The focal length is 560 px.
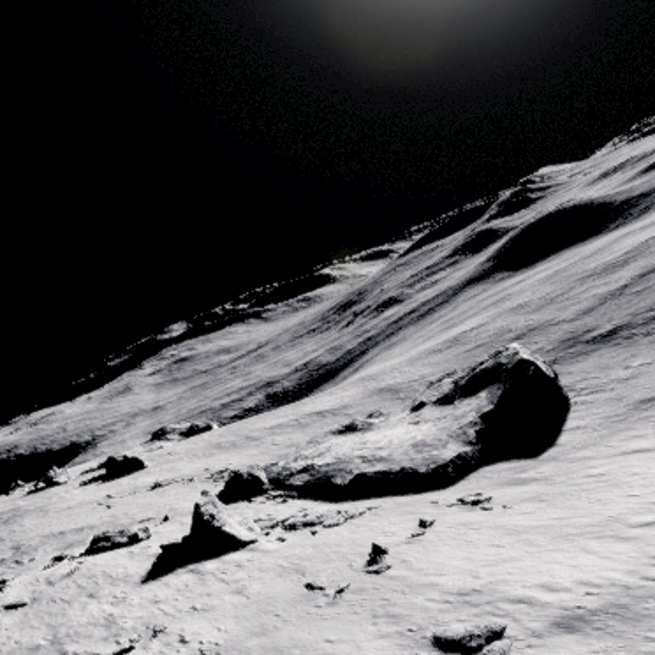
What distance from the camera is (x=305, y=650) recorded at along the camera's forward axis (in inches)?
649

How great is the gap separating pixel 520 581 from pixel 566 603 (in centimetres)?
203

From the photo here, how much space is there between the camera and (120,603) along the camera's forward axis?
72.7 ft

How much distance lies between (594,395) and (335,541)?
28734 mm

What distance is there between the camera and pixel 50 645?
19511mm

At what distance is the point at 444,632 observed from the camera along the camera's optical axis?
15.5m

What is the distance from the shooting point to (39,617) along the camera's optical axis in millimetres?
21967

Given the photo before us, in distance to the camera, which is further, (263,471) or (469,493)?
(263,471)

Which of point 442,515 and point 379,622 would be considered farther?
point 442,515

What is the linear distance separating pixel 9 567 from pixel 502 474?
32635 millimetres

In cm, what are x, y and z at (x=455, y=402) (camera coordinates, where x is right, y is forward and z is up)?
(1128, 4929, -690)

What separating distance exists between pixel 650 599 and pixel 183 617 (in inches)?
617

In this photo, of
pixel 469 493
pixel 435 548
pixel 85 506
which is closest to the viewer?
pixel 435 548

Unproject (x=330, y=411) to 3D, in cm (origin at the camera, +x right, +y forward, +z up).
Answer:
(37, 7375, -1150)

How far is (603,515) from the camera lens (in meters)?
22.3

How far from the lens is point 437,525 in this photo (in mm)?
25726

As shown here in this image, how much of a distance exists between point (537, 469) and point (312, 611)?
18212mm

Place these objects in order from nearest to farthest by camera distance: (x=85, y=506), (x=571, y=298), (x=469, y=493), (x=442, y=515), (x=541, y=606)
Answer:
(x=541, y=606) → (x=442, y=515) → (x=469, y=493) → (x=85, y=506) → (x=571, y=298)

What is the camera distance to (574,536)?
2091 cm

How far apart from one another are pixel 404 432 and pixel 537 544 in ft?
78.2

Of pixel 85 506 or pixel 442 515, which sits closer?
pixel 442 515

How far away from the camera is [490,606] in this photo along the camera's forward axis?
55.3 feet

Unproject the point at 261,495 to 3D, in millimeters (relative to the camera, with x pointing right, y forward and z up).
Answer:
(-4956, 41352, -12871)
